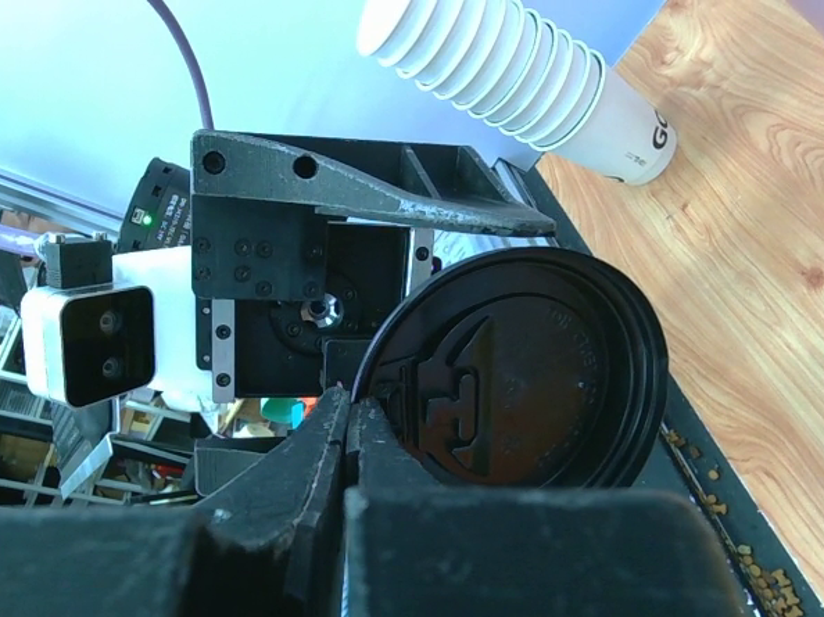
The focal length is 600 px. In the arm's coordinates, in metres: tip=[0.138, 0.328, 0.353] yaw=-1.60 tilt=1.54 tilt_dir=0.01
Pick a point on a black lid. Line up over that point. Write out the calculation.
Black lid: at (513, 373)
Spot straight below the gripper: (466, 437)
Gap right in the picture ≈ 0.016 m
Gap up in the picture ≈ 0.014 m
Picture right, in the arm's axes = (cos(yaw), sin(yaw)) = (cos(-1.60), sin(-1.60)) = (-0.029, -1.000)
Picture up, in the arm's axes = (-sin(yaw), cos(yaw)) = (1.000, -0.029)
Move = gap right × picture right + gap up × picture up = 0.016 × (-0.029, -1.000) + 0.014 × (1.000, -0.029) = (0.014, -0.016) m
Goal = tip + move = (0.138, 0.328) + (0.014, -0.016) = (0.152, 0.312) m
Length of the move = √(0.014² + (-0.016)²) = 0.021 m
Lined up before moving (within 0.02 m)? 0.021 ≥ 0.02, so no
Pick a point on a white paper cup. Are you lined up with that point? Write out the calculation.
White paper cup: at (624, 142)
Spot straight below the gripper: (466, 437)
Gap right in the picture ≈ -0.030 m, after correcting for the viewing angle (in raw pixels, the point is right of the landing spot)
Gap up in the picture ≈ 0.347 m
Picture right, in the arm's axes = (cos(yaw), sin(yaw)) = (cos(-1.60), sin(-1.60)) = (-0.029, -1.000)
Picture up, in the arm's axes = (-sin(yaw), cos(yaw)) = (1.000, -0.029)
Move = gap right × picture right + gap up × picture up = -0.030 × (-0.029, -1.000) + 0.347 × (1.000, -0.029) = (0.348, 0.020) m
Goal = tip + move = (0.138, 0.328) + (0.348, 0.020) = (0.486, 0.348) m
Length of the move = √(0.348² + 0.020²) = 0.349 m
Lined up (within 0.02 m)? 0.349 ≥ 0.02, so no
